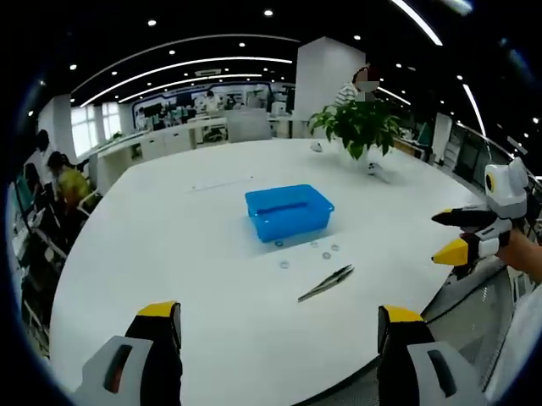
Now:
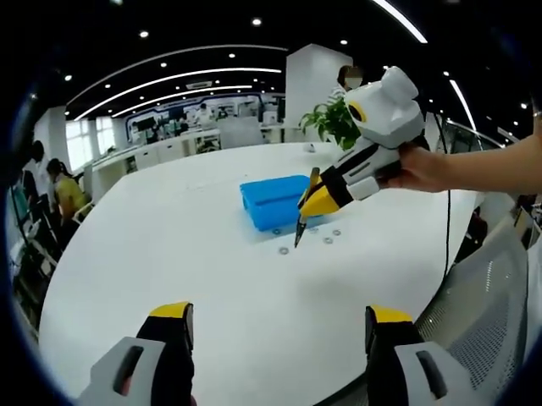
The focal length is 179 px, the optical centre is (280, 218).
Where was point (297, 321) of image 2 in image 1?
[292, 333]
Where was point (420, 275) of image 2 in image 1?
[409, 295]
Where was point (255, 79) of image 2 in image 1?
[265, 69]
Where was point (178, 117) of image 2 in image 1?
[185, 103]
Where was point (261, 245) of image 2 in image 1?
[263, 257]
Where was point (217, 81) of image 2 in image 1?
[226, 69]
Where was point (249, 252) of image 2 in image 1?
[252, 264]
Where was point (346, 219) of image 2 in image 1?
[345, 233]
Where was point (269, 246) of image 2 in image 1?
[271, 258]
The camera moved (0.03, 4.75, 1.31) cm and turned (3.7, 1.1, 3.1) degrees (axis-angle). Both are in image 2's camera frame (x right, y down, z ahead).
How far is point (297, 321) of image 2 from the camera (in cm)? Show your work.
Match in image 1: (292, 333)
Lens distortion: too large to triangulate
Estimated depth ≈ 18.4 cm
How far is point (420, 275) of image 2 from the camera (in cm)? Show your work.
Match in image 1: (409, 295)
Lens distortion: too large to triangulate
Estimated depth ≈ 22.4 cm
